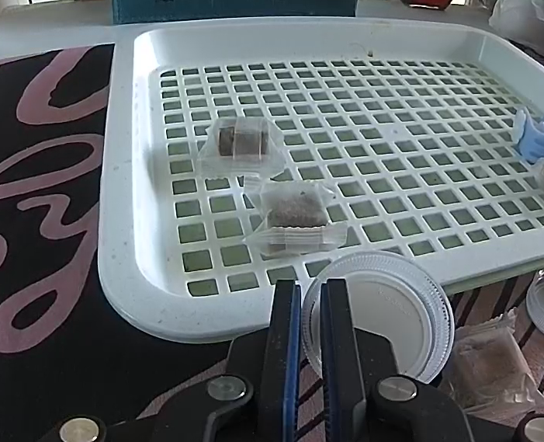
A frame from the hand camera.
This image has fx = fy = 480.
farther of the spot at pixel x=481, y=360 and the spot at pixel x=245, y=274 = spot at pixel x=245, y=274
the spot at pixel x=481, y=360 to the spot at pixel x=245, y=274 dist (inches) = 4
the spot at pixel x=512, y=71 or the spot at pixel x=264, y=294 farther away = spot at pixel x=512, y=71
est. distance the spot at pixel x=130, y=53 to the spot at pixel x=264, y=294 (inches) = 8
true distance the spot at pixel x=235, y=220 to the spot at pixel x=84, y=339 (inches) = 3
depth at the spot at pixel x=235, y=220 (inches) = 8
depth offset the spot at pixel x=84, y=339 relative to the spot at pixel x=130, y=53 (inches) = -4
